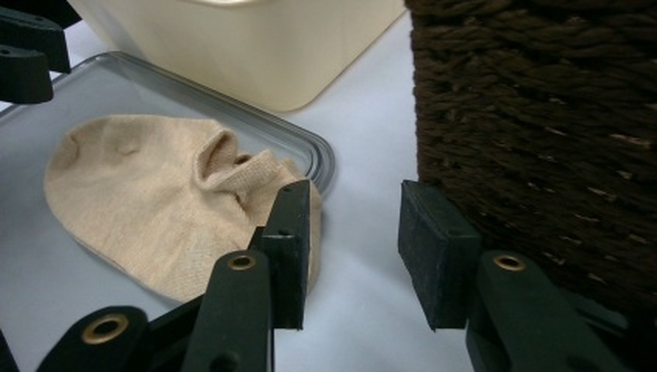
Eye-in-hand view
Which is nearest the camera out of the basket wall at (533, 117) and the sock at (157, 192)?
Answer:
the basket wall
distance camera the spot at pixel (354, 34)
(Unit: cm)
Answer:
22.4 cm
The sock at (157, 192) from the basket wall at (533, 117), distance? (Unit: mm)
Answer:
168 mm
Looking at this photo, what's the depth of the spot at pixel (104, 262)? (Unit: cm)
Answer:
17.4 cm
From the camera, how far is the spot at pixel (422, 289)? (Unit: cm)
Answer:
8.2 cm
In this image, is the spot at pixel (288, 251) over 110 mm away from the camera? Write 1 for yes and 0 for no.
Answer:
0
